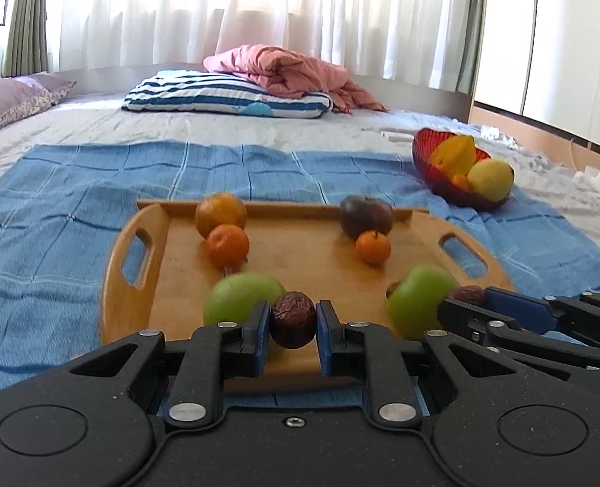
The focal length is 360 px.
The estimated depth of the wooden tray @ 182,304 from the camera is 276 mm.
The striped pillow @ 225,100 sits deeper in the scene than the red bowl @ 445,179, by 492 mm.
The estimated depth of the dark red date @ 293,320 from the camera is 135 mm.
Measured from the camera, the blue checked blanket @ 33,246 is 296 mm away.
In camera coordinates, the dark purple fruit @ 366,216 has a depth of 381 mm.
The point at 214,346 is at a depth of 88 mm.
